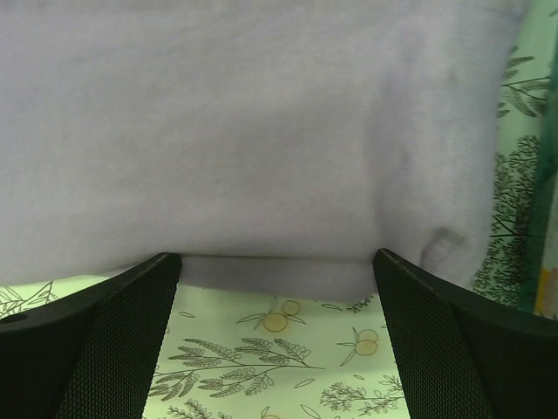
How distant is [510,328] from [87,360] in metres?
0.091

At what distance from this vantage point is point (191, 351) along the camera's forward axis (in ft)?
0.556

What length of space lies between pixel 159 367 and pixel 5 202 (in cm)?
10.4

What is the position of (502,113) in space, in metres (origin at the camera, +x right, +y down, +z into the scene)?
(0.094, -0.042, 0.143)

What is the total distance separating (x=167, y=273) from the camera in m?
0.133

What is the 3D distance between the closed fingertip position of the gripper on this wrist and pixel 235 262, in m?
0.021

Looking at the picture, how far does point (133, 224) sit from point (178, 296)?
0.130 feet

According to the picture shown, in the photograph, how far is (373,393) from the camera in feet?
0.582

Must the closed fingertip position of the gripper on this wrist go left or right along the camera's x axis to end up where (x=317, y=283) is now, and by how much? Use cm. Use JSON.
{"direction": "right", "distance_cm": 1.9}

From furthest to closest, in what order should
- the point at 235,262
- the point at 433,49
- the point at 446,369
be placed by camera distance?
the point at 235,262, the point at 433,49, the point at 446,369

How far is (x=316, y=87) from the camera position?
138 mm

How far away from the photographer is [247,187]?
0.148 metres

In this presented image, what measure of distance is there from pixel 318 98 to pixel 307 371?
0.132m

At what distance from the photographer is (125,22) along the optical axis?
132mm

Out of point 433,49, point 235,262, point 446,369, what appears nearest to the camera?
point 446,369

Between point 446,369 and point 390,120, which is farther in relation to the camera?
point 390,120

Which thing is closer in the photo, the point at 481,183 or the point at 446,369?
the point at 446,369

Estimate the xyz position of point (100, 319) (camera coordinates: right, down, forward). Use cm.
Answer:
(-4.4, 2.6, 8.4)

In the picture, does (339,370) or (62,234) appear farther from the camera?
(339,370)

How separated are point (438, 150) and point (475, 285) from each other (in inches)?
2.77

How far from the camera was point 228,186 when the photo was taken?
0.486ft

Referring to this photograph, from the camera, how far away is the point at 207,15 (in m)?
0.132

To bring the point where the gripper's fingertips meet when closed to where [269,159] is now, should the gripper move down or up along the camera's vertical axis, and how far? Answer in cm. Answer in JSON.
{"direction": "up", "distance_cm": 4.2}

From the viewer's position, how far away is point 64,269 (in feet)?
0.508

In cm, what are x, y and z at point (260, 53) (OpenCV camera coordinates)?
(-0.8, -6.3, 13.6)

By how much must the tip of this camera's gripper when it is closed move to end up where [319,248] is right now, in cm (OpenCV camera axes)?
(1.9, -0.4, 0.4)

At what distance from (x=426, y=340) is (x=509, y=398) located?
0.034 meters
